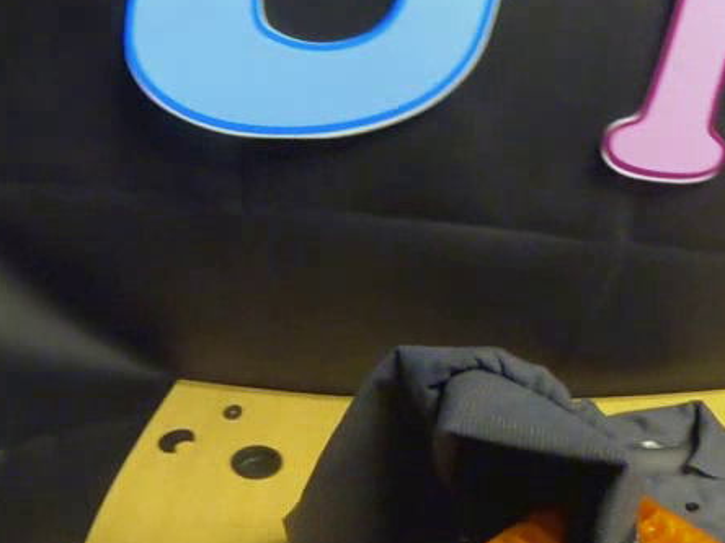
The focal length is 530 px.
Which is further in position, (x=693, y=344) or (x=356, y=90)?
(x=693, y=344)

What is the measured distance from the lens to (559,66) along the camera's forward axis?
13.33 inches

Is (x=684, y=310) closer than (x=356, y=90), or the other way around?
(x=356, y=90)

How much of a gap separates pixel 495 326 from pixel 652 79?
0.294 metres

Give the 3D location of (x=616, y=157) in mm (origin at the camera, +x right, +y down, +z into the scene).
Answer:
(193, -105, 365)

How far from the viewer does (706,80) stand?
31.6cm

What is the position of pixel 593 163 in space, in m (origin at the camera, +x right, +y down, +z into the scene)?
(0.178, -0.099, 0.374)

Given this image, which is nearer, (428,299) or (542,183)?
(542,183)

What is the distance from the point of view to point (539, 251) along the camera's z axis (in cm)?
42.8

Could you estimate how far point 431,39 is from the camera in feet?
1.115

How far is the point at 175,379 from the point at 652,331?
566 mm

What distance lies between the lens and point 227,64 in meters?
0.358

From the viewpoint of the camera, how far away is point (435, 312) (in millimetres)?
484

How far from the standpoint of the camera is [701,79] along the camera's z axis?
1.039 ft

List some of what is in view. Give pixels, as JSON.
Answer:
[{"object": "sleeve", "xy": [479, 424]}]

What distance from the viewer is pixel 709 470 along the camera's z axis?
16.07 inches

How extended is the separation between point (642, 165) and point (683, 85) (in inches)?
3.26

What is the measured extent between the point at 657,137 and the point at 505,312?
0.228 meters
